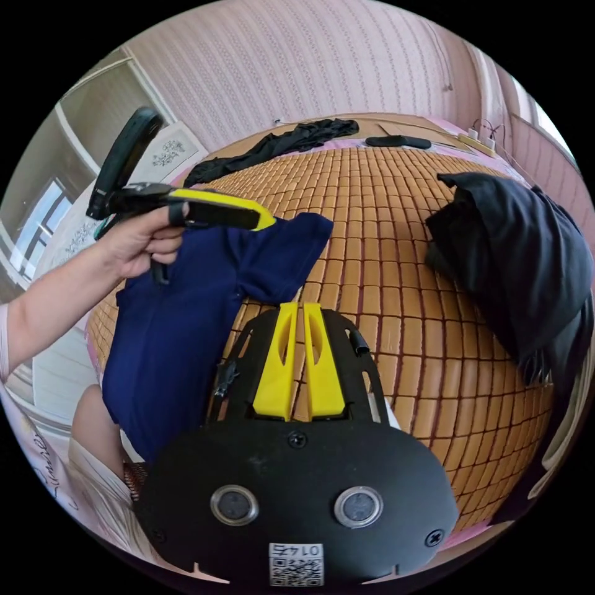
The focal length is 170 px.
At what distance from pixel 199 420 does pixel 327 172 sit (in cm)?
50.0

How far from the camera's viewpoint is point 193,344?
0.213m

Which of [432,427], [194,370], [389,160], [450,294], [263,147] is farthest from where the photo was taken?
[263,147]

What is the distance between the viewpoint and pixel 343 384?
6.6cm

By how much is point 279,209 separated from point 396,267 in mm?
232

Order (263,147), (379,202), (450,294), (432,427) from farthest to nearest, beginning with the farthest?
(263,147), (379,202), (450,294), (432,427)

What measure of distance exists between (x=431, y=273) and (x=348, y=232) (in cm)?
12.2

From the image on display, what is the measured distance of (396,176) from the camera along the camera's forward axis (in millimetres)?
261

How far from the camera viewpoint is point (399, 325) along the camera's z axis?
0.506 ft

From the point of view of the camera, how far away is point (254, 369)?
72 mm

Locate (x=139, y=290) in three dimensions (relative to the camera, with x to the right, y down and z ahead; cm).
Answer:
(-39.8, -3.2, 33.5)

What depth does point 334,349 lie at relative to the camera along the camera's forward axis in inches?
3.18

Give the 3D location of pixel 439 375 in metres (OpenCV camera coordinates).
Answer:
(0.133, 0.066, 0.121)

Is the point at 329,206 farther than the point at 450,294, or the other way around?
the point at 329,206

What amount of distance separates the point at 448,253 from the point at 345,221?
15.0 centimetres

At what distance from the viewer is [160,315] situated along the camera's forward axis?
26.5 centimetres

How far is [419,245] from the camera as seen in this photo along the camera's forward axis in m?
0.185

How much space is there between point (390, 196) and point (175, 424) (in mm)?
478

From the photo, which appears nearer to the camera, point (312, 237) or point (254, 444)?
point (254, 444)

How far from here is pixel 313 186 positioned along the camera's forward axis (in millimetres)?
306

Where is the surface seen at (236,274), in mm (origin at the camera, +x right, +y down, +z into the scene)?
(-90, -44, 252)

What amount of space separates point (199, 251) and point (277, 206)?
0.610 feet

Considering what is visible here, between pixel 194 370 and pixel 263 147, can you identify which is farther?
pixel 263 147
